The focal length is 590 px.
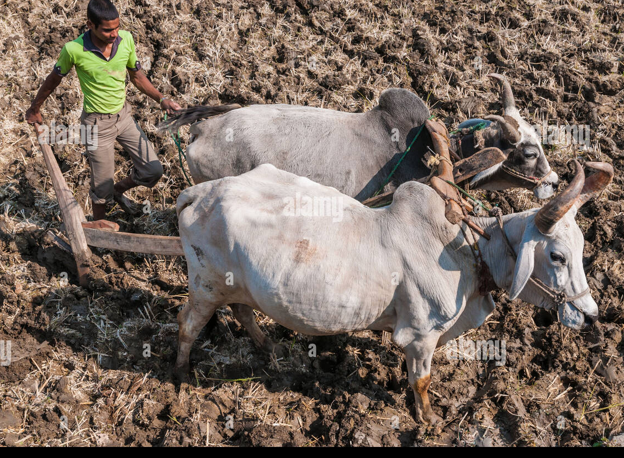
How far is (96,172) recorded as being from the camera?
521 cm

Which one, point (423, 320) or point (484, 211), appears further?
point (484, 211)

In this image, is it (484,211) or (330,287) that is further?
(484,211)

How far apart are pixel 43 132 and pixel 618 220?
5.67 m

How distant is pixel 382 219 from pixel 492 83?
417 cm

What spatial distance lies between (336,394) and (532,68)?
526cm

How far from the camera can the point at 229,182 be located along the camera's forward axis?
13.5ft

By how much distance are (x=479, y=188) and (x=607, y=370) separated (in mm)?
1916

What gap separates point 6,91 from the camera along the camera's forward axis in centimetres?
680

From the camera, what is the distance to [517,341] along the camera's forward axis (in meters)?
5.03

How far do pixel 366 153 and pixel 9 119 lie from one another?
4.08 metres

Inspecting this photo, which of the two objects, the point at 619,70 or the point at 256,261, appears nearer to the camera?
the point at 256,261

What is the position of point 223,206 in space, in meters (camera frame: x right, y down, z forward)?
(-0.59, -0.15, 3.96)

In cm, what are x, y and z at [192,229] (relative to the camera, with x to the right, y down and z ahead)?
(-82, 0, 408)

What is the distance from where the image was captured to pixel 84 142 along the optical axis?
5.26 metres

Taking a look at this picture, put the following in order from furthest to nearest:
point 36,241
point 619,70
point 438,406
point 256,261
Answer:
point 619,70 > point 36,241 > point 438,406 > point 256,261

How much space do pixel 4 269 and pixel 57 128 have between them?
77.4 inches

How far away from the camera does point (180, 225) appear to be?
4154 mm

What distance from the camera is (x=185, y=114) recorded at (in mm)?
5158

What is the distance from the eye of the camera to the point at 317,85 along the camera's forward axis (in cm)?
716

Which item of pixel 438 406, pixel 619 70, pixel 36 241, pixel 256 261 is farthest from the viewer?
pixel 619 70

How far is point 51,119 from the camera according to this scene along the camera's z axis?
6.55 metres

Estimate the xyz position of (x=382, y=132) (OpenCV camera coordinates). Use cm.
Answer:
(60, -83, 510)
